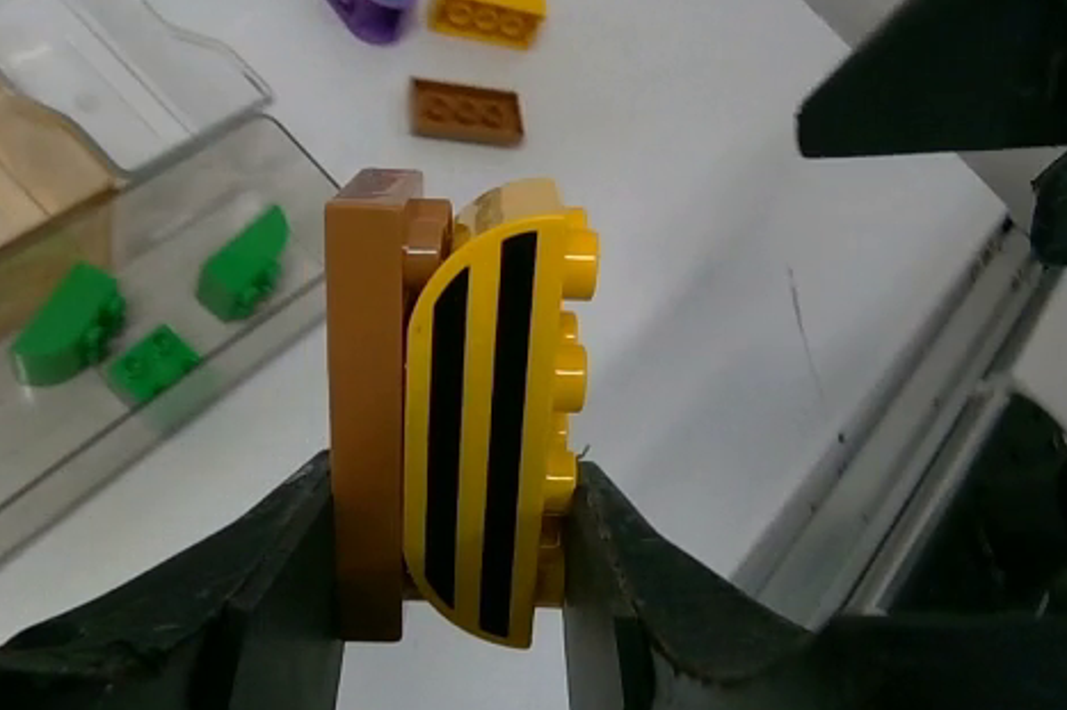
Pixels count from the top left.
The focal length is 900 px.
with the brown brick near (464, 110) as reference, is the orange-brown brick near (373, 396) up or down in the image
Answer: down
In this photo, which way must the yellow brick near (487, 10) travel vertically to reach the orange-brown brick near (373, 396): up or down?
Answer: down
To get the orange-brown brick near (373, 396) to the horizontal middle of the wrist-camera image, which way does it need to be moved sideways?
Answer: right
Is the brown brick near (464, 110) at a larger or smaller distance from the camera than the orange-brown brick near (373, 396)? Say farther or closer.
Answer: farther
